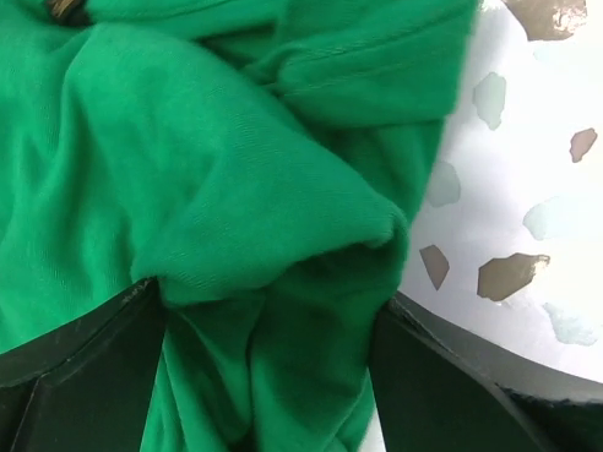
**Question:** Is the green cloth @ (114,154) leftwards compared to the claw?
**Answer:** yep

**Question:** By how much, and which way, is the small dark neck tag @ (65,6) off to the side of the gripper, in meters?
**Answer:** 0.061 metres left

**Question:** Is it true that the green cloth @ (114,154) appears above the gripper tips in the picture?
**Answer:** yep

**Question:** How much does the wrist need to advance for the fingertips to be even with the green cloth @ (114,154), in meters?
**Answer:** 0.021 metres

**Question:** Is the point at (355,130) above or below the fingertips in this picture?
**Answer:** above

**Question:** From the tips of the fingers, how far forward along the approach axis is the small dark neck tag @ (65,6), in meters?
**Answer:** 0.067 metres

